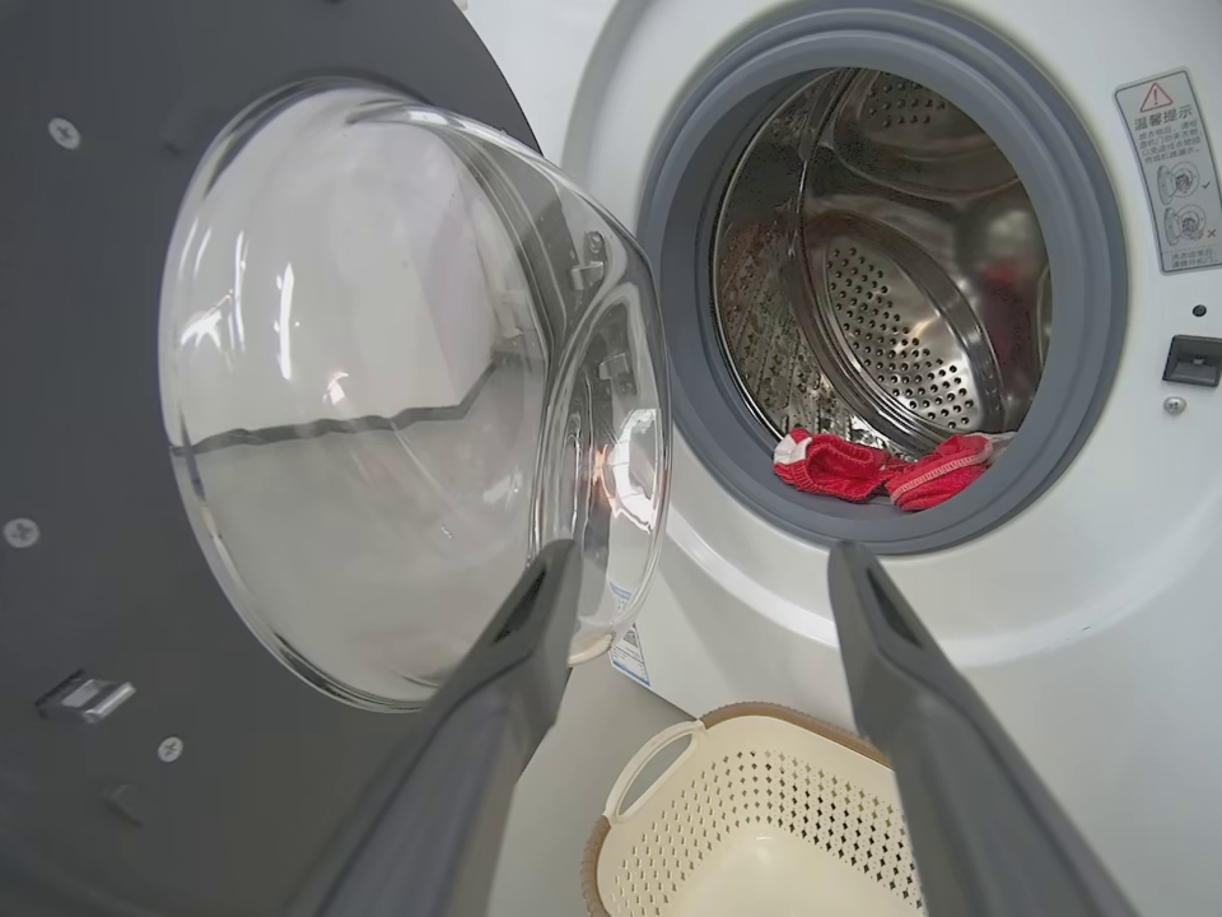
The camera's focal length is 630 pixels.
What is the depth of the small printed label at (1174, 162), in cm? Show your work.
True span ≈ 7.8 cm
Endpoints: (1152, 79), (1202, 267)
Apparent span = √((1202 − 1152)² + (267 − 79)²) = 195 px
Distance from the camera = focal length × true span ÷ apparent span = 630 × 7.8 ÷ 195 = 25.2 cm
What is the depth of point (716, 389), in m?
0.539
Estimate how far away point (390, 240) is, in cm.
23.8
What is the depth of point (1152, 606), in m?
0.312
